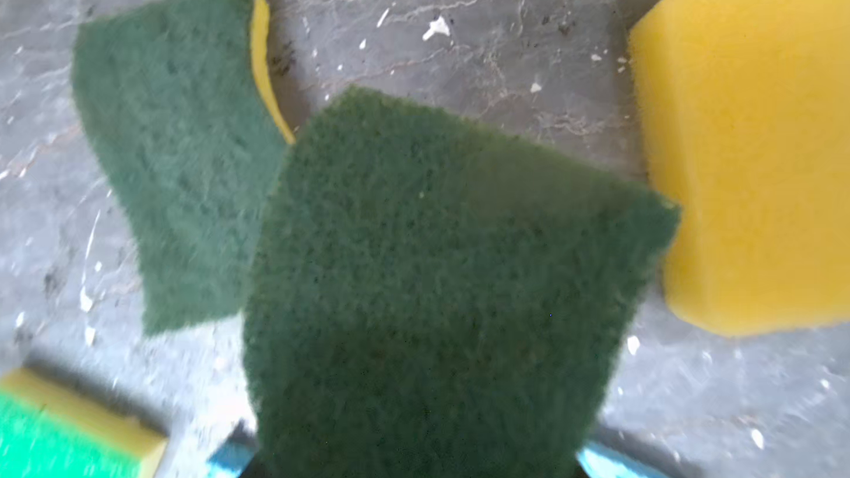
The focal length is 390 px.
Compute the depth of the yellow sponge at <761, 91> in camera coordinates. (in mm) 131 millimetres from the camera.
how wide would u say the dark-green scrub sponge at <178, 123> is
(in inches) It measures about 2.5 inches.
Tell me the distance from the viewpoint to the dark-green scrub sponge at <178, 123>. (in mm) 137 millimetres or so.
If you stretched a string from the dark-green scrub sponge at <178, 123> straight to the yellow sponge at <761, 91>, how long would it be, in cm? It comes to 19.9 centimetres.
